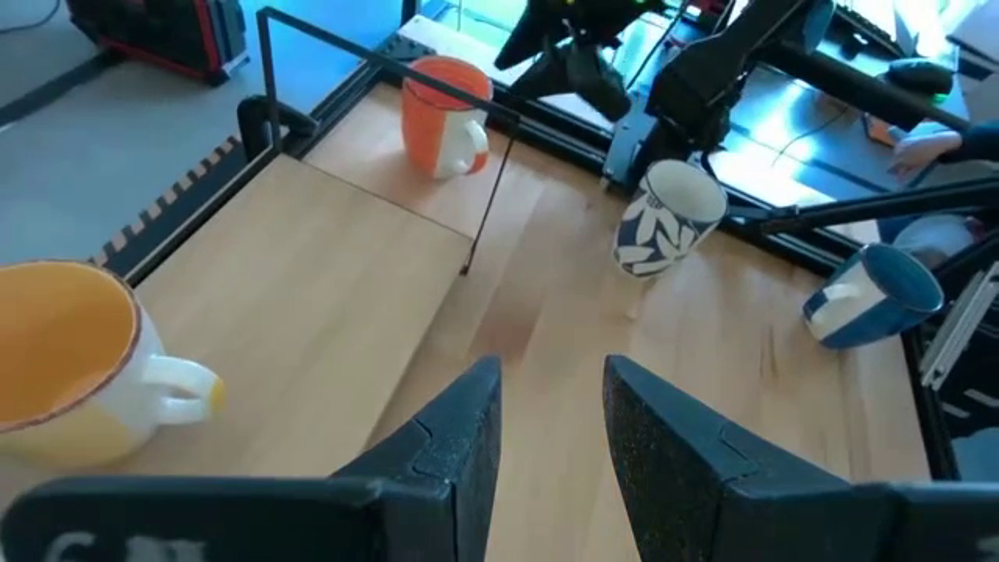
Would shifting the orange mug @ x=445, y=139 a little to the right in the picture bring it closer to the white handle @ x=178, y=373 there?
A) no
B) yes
A) no
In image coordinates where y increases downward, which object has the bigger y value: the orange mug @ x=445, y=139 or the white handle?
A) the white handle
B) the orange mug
A) the white handle
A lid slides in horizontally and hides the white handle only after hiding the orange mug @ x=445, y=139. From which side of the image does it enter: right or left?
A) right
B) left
A) right
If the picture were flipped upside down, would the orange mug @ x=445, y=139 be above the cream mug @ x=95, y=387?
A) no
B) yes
A) no
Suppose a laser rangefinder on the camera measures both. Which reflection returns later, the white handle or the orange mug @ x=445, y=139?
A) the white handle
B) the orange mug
B) the orange mug
